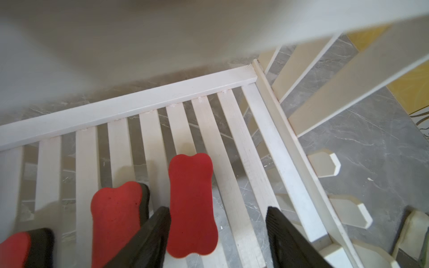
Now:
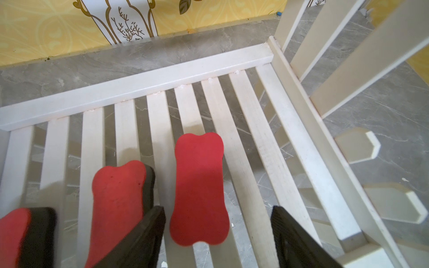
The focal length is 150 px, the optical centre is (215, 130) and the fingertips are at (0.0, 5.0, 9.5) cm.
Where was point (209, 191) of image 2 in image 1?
[200, 208]
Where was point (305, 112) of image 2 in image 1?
[284, 130]
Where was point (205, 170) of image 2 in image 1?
[197, 189]
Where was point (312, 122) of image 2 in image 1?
[289, 140]
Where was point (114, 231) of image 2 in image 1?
[115, 248]
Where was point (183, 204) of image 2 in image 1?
[177, 220]
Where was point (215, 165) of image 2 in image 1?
[205, 184]
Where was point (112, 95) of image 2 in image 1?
[105, 115]
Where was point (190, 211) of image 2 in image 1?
[184, 227]
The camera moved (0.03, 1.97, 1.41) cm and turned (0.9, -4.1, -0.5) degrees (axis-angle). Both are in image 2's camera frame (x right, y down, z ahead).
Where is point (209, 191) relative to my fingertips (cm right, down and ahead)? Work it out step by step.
Match in image 1: (200, 208)
Lens distortion: small, but non-square pixels can throw off triangulation
Estimated depth ≈ 10.5 cm
Right of the camera ≈ -0.4 cm
Down from the camera ≈ 4.1 cm
From the fingertips = (right, down, depth) − fingertips = (-0.4, 4.1, 10.5) − (0.0, 5.0, 9.5) = (-0.4, -0.9, 1.0) cm
Between the fingers? maybe
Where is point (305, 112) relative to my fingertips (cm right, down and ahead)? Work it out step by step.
Match in image 1: (284, 130)
Lens distortion: small
Corrected for the turn = (284, 130) rotated by (-0.9, 4.1, 0.5) degrees = (297, 133)
Parallax in y = 133 − 112 = 21 px
Pixels from centre = 133 − 130 = 3 px
Depth = (focal length × move down − pixels from centre × move ahead) ÷ parallax = (150 × 1.97 − 3 × 1.41) ÷ 21 = (295.5 − 4.23) ÷ 21 = 291.27 ÷ 21 = 13.9 cm
Right of the camera = (x − centre x) × depth ÷ focal length = (305 − 215) × 13.9 ÷ 150 = 8.3 cm
Down from the camera = (y − centre y) × depth ÷ focal length = (112 − 130) × 13.9 ÷ 150 = -1.7 cm
From the fingertips = (right, down, depth) − fingertips = (8.3, -1.7, 13.9) − (0.0, 5.0, 9.5) = (8.3, -6.7, 4.4) cm
Between the fingers? no
